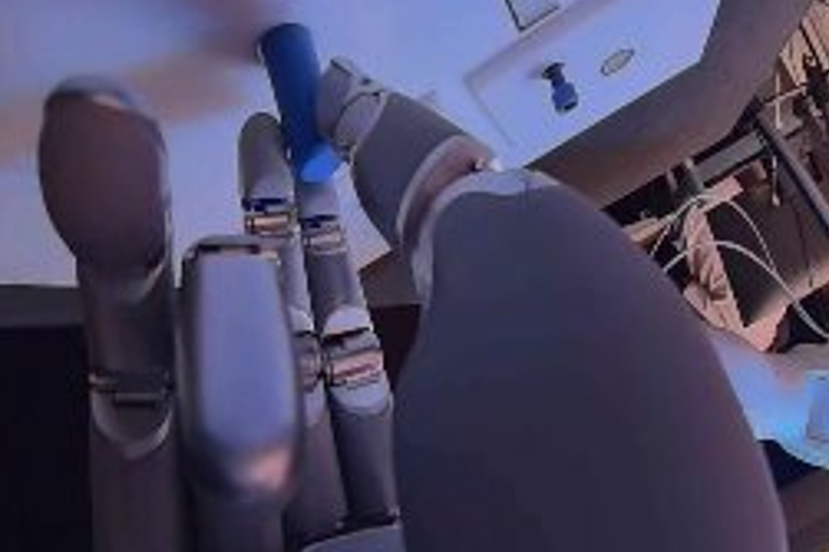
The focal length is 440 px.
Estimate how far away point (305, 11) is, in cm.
13.6
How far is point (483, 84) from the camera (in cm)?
21.2
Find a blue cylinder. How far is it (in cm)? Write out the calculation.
Position in the image: (288, 57)
Edge pixels: (281, 25), (319, 179)
Apparent span = √((319 − 281)² + (179 − 25)²) = 159 px
True span ≈ 4.1 cm
Distance from the camera = focal length × true span ÷ apparent span = 440 × 4.1 ÷ 159 = 11.3 cm
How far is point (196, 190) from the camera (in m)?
0.19
